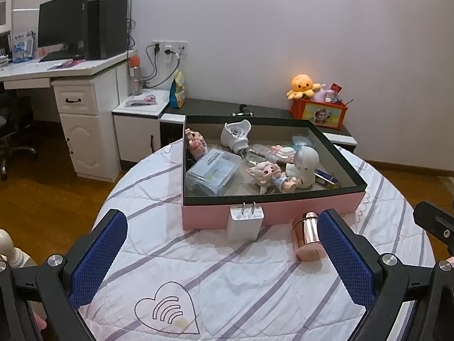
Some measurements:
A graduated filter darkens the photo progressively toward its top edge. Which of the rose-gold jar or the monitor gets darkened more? the monitor
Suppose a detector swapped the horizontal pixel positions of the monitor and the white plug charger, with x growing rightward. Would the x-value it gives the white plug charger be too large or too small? too small
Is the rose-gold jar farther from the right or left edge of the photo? left
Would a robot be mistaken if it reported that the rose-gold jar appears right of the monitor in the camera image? no
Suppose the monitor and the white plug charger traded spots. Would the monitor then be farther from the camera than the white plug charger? no
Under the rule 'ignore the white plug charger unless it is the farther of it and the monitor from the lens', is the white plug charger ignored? yes
